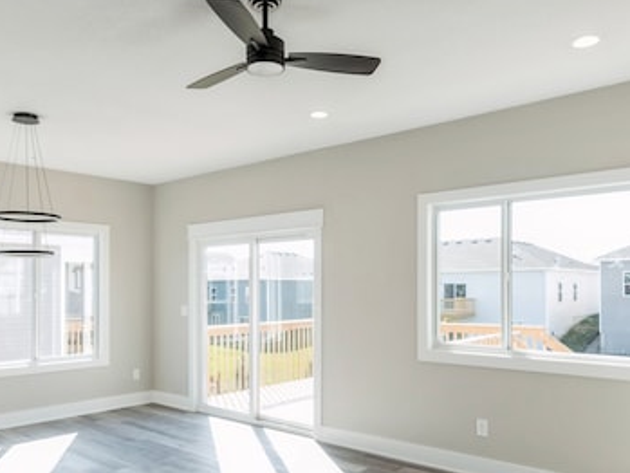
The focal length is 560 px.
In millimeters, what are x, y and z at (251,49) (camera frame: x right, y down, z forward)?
(-285, -807, 2523)

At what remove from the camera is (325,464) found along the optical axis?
15.0ft

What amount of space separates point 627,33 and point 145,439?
4.92m

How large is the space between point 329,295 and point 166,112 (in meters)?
2.23

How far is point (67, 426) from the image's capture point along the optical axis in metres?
5.66

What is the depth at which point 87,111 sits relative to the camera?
4.26 m

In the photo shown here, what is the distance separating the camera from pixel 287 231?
230 inches

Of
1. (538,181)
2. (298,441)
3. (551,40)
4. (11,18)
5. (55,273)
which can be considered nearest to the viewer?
(11,18)

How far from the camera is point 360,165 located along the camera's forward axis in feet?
17.4

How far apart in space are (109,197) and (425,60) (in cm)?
454

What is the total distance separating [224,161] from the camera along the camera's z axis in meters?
6.08

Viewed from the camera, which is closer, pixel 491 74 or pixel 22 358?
pixel 491 74

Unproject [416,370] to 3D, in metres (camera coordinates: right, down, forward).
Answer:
(0.84, 1.15, 4.79)

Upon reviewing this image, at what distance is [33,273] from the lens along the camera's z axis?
6.08 meters

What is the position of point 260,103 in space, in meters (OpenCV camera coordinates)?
(-0.42, -0.97, 4.25)

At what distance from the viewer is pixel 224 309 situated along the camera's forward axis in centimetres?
648

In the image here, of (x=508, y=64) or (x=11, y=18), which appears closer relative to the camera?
(x=11, y=18)

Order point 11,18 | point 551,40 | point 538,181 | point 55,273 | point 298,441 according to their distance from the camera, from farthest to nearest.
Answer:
1. point 55,273
2. point 298,441
3. point 538,181
4. point 551,40
5. point 11,18

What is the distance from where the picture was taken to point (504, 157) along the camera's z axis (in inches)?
178

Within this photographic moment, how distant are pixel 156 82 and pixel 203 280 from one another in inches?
131

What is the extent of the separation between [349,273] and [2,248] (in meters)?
3.73

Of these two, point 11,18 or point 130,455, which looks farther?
point 130,455

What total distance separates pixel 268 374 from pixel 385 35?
3971 millimetres
